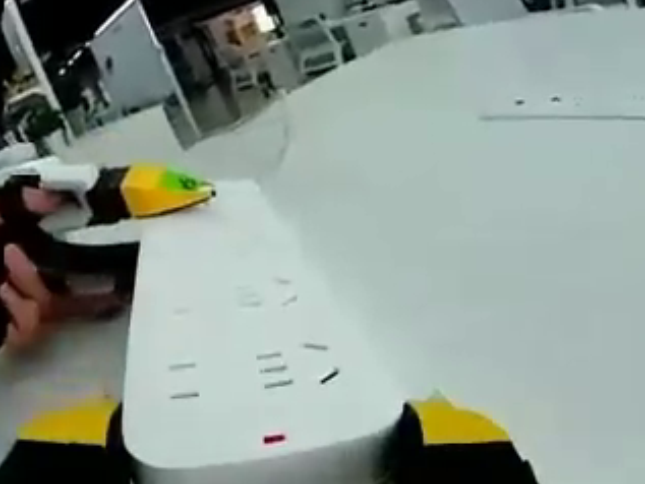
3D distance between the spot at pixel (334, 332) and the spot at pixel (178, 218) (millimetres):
125
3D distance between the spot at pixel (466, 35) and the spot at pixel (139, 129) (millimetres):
1647
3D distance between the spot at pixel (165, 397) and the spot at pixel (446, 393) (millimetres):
90
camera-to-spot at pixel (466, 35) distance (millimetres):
735
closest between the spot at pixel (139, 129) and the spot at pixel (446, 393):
spot at pixel (446, 393)
